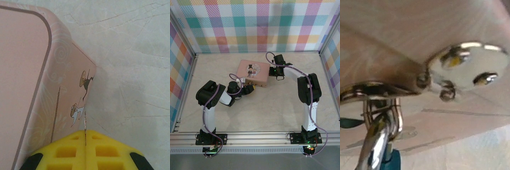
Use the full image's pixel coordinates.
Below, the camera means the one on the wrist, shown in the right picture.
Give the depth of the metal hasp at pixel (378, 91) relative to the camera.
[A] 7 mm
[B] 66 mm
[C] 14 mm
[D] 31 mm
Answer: B
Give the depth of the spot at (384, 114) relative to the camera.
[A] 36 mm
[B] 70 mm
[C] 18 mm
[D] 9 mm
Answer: B
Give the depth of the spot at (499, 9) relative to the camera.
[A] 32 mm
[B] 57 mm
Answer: B
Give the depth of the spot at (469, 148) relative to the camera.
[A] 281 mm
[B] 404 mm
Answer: A
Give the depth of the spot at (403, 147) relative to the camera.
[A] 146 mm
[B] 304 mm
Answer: A
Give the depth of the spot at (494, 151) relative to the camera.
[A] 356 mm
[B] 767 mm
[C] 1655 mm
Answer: A
